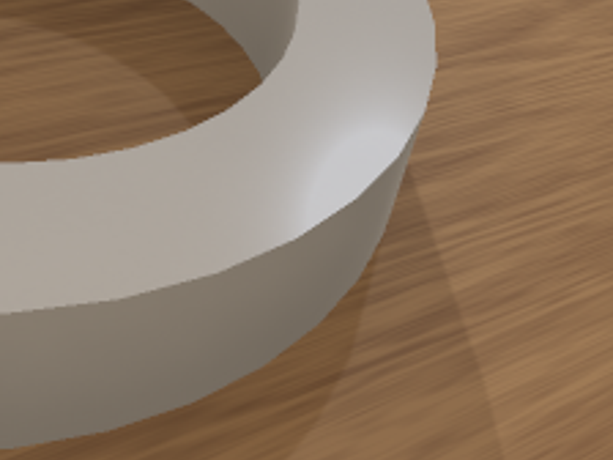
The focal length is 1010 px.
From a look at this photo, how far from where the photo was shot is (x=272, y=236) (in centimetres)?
11.1

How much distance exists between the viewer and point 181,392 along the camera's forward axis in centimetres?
12.1

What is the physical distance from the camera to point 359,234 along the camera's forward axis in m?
0.127

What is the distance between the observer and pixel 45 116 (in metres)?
0.152

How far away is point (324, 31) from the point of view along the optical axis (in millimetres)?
137

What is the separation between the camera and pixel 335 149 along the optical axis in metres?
0.122

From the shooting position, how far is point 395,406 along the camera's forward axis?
128 millimetres

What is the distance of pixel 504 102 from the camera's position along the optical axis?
0.174m

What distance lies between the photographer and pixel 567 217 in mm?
156
